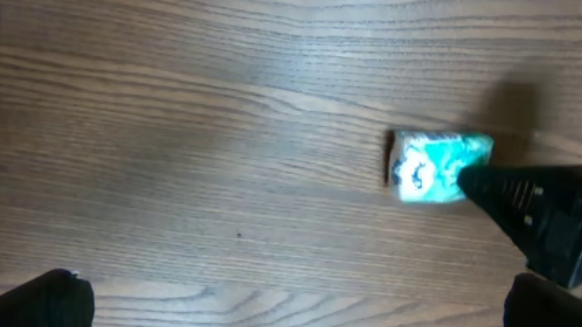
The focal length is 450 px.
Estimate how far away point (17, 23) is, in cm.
29.4
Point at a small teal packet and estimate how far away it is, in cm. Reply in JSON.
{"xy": [432, 155], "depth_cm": 33.4}
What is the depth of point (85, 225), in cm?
32.6
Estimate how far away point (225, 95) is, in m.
0.325
